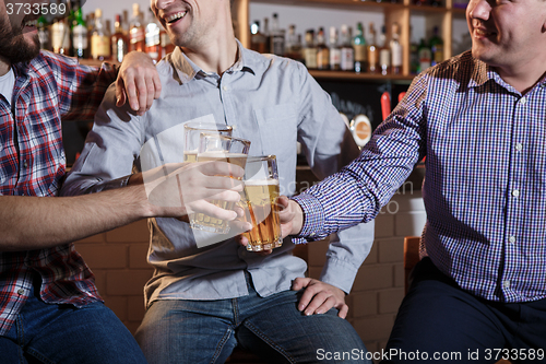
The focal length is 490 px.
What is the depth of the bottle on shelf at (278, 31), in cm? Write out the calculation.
Edge pixels: (277, 13), (276, 54)
True size ≈ 26.8 cm
Size in pixels = sqrt((277 - 276)^2 + (54 - 13)^2) = 41 px
Distance from the camera = focal length * true size / size in pixels = 490 * 26.8 / 41 = 320.3 cm
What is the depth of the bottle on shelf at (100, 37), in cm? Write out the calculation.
Edge pixels: (100, 8), (100, 60)
True size ≈ 29.3 cm
Size in pixels = 60 - 8 = 52 px
Distance from the camera = focal length * true size / size in pixels = 490 * 29.3 / 52 = 276.1 cm
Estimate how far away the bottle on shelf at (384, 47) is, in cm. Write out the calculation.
Edge pixels: (382, 25), (386, 74)
True size ≈ 34.8 cm
Size in pixels = sqrt((386 - 382)^2 + (74 - 25)^2) = 49 px
Distance from the camera = focal length * true size / size in pixels = 490 * 34.8 / 49 = 348.0 cm
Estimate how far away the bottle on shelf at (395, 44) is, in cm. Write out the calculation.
Edge pixels: (393, 22), (398, 73)
True size ≈ 36.2 cm
Size in pixels = sqrt((398 - 393)^2 + (73 - 22)^2) = 51 px
Distance from the camera = focal length * true size / size in pixels = 490 * 36.2 / 51 = 347.8 cm
